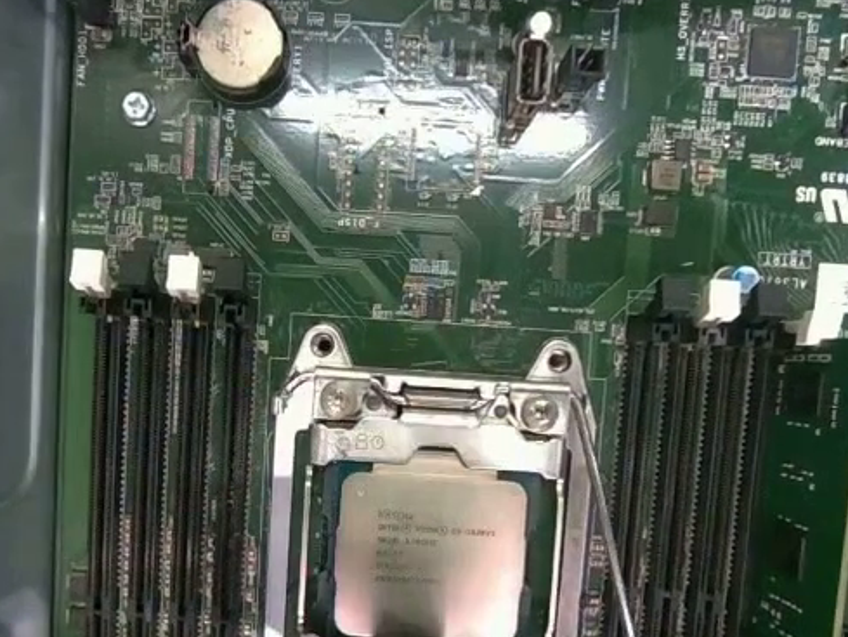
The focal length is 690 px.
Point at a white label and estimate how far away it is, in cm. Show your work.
Pixel: (841, 283)
Edge pixels: (842, 311), (846, 264)
Size in the image = √((846 - 842)² + (311 - 264)²) = 47 px
Real size ≈ 1.1 cm
Distance from the camera = focal length × real size / size in the image = 690 × 1.1 / 47 = 16.1 cm
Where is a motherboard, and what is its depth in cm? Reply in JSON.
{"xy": [422, 245], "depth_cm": 16.5}
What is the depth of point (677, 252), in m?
0.16
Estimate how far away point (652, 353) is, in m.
0.16
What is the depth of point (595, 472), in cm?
16.6
